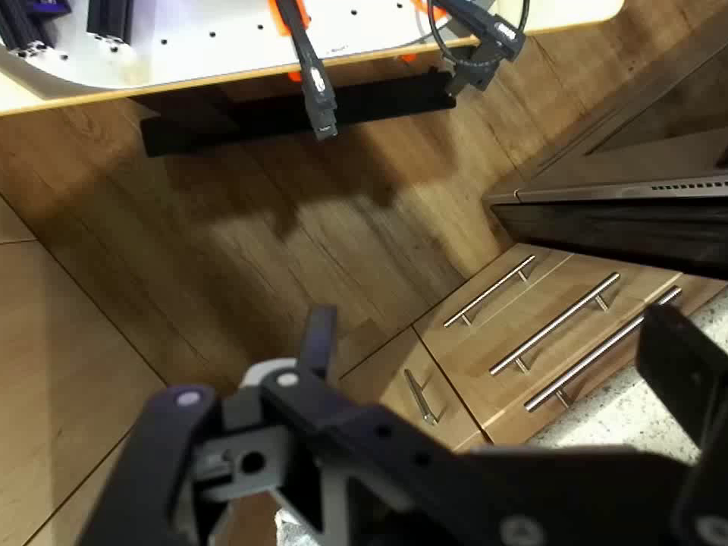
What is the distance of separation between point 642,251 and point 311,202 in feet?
2.53

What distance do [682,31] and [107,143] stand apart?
1.37m

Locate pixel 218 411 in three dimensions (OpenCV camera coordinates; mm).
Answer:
(-28, 27, 109)

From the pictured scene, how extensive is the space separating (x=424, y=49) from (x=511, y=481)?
493 mm

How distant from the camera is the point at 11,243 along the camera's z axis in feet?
3.54

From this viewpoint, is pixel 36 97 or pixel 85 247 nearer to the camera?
pixel 36 97

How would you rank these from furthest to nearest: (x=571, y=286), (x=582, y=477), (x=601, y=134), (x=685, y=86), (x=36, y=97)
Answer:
(x=601, y=134)
(x=685, y=86)
(x=571, y=286)
(x=36, y=97)
(x=582, y=477)

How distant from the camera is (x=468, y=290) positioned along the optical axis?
120.0cm

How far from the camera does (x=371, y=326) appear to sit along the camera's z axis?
1348 millimetres

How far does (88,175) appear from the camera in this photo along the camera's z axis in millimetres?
1267

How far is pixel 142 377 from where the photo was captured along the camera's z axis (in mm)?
1168

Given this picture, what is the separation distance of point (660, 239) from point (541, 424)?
0.29m

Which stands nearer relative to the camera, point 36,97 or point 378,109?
point 36,97

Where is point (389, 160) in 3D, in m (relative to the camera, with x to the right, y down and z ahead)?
(0.061, -0.265, 1.307)

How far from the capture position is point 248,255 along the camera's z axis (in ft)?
4.30

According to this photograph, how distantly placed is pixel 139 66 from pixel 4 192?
98.1cm

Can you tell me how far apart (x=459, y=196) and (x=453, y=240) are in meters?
0.11

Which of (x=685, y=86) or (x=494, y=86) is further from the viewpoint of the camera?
(x=494, y=86)

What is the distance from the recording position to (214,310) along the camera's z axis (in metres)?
1.32

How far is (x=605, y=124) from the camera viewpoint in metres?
1.03

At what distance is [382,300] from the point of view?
1343mm

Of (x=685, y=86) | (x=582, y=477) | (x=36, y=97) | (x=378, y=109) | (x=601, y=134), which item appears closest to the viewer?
(x=582, y=477)

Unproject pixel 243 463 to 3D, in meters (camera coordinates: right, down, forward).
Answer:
(-0.025, 0.039, 0.114)
